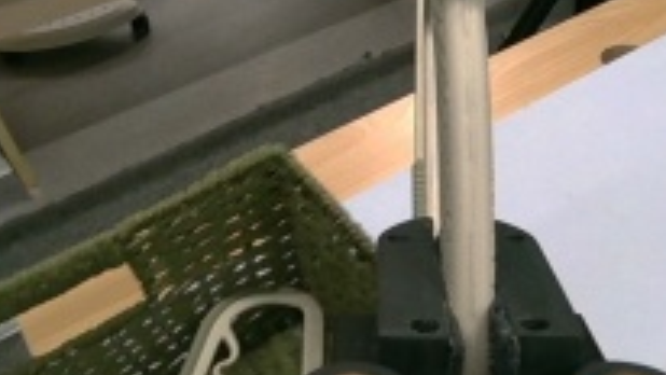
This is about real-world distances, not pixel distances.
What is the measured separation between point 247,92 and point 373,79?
0.30 m

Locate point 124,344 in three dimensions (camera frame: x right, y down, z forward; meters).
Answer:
(-0.108, 0.082, 0.368)

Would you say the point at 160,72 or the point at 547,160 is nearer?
the point at 547,160

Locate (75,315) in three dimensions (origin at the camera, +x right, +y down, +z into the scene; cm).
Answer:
(-16.4, 8.3, 45.7)

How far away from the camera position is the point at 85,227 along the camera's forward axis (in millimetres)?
1419

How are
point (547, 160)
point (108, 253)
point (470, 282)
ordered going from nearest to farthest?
point (470, 282), point (108, 253), point (547, 160)

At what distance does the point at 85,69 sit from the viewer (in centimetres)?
185.7

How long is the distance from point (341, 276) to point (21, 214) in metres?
1.29

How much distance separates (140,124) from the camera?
165.9 centimetres

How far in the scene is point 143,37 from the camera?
195.6cm

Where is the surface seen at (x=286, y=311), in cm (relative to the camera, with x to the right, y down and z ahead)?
(-2.7, 7.5, 41.8)

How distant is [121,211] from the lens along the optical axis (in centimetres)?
144.1

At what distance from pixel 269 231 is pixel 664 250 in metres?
0.25

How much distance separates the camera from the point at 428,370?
3.11 inches

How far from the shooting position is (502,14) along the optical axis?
6.065 feet

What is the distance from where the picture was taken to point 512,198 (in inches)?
19.16

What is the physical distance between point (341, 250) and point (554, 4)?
1.47 metres

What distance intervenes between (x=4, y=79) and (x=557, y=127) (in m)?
1.68

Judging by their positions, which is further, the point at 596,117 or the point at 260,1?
the point at 260,1

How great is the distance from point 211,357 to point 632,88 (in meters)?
0.41

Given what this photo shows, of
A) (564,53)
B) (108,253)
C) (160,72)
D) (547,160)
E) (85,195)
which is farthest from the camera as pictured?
(160,72)

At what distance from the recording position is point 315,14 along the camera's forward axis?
1959 mm

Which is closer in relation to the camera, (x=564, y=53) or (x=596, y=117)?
(x=596, y=117)
